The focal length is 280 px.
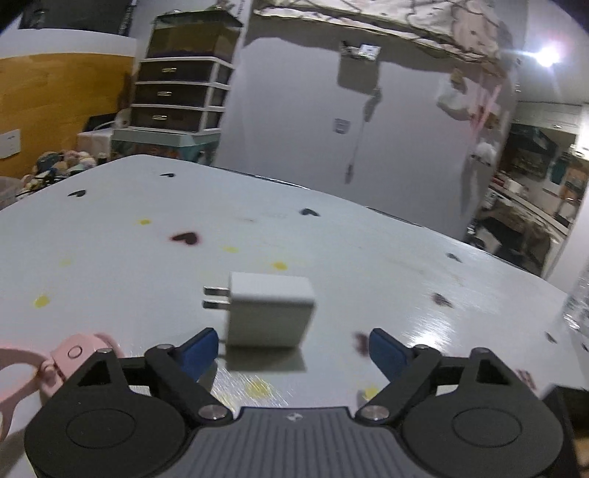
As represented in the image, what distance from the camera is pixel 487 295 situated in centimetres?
33.2

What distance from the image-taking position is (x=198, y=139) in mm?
850

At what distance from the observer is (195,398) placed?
0.066 m

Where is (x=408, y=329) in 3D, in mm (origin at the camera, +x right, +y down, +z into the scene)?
(105, 56, 233)

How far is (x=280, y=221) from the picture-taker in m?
0.360

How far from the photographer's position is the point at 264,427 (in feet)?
0.183

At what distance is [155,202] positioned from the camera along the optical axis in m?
0.329

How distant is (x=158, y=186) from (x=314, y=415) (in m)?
0.417

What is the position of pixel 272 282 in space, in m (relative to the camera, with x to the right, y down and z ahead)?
(-0.013, 0.009, 0.170)

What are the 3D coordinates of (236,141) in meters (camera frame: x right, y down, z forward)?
(-0.236, -0.520, 1.025)

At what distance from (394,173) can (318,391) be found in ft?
3.304

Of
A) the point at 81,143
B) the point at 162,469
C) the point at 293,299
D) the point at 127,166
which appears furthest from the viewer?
the point at 81,143

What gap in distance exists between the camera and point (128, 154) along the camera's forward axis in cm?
79.5

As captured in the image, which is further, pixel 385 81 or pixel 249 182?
pixel 385 81

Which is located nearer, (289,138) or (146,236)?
(146,236)

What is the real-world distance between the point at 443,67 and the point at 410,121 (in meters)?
0.281

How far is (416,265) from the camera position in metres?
0.352

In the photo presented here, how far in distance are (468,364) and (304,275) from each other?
0.199 m

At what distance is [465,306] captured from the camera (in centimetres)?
29.2

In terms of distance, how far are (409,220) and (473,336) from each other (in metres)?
0.899

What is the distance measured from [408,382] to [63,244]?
310 mm

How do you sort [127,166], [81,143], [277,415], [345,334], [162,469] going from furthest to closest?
[81,143], [127,166], [345,334], [277,415], [162,469]

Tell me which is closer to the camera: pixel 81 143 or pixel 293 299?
pixel 293 299
